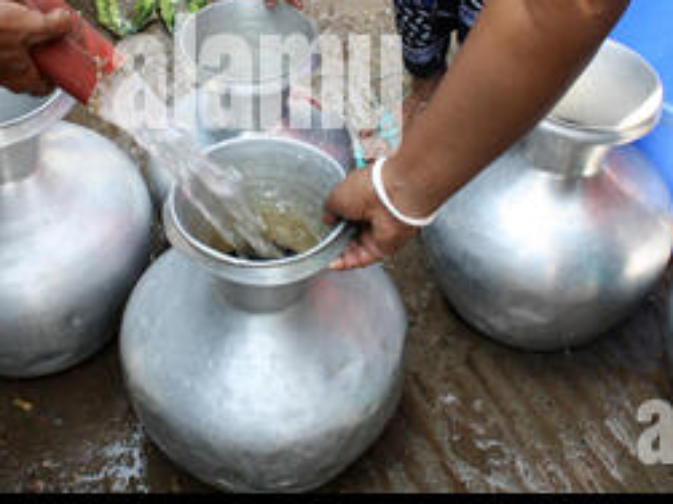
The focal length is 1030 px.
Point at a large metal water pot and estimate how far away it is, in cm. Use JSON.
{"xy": [264, 341], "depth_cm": 101.7}
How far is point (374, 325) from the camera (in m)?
1.062
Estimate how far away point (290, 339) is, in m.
1.019
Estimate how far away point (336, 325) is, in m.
1.038
